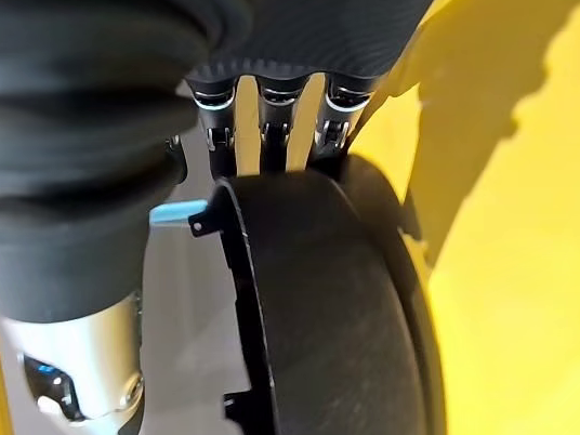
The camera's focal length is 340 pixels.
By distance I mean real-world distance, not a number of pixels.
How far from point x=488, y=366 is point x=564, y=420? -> 20 mm
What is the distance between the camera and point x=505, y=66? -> 103 mm
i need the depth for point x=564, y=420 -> 90 mm
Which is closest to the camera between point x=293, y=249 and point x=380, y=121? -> point x=293, y=249
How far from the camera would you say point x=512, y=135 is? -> 101 mm
